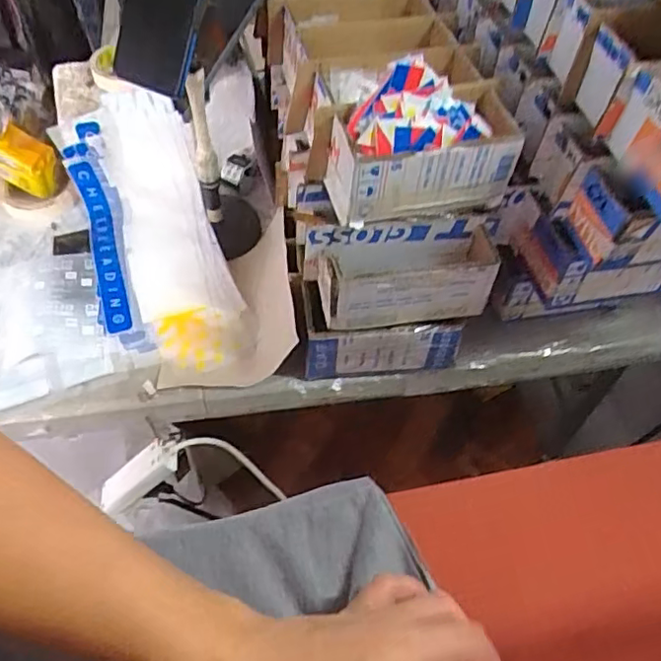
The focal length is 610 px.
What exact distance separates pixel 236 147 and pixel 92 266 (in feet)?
0.801

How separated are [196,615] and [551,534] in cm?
24.1

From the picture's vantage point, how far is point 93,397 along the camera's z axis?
613mm

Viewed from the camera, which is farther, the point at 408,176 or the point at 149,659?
the point at 408,176

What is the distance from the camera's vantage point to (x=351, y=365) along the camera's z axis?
0.620 meters

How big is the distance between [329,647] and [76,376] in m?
0.449

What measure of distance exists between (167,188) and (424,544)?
609 mm

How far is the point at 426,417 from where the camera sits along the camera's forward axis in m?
1.449

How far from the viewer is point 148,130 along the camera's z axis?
74.4cm

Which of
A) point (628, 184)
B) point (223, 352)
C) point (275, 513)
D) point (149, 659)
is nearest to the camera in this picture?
point (149, 659)

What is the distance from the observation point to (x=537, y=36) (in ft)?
1.897

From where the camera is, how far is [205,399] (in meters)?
0.625

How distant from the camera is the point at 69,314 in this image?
2.188 feet

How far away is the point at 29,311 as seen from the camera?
66.9 cm

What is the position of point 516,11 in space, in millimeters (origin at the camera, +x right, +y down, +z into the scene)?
(181, -310, 588)

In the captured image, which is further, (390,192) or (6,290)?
(6,290)

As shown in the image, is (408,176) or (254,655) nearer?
(254,655)

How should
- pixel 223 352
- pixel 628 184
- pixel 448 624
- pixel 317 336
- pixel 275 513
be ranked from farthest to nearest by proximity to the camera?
pixel 223 352 > pixel 317 336 > pixel 628 184 > pixel 275 513 > pixel 448 624

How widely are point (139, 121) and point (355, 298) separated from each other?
37.9cm

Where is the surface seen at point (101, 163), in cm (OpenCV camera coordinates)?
(-28.3, -20.6, 74.7)

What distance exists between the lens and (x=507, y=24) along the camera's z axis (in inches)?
23.50

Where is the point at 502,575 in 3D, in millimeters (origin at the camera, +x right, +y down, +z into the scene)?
(111, 158, 391)

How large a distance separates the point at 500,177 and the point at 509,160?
0.019 metres
